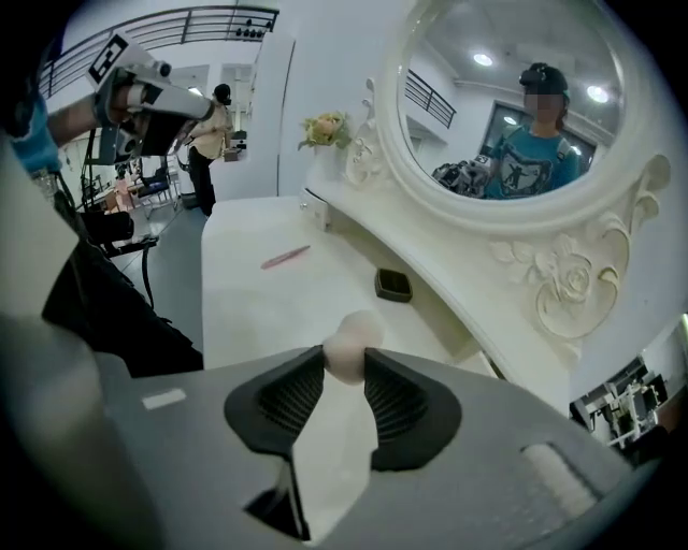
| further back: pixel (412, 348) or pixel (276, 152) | Pixel (276, 152). |
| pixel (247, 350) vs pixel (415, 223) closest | Pixel (247, 350). |
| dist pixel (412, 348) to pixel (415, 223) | 24 cm. |
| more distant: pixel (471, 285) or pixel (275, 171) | Pixel (275, 171). |
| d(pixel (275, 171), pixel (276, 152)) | 18 cm. |
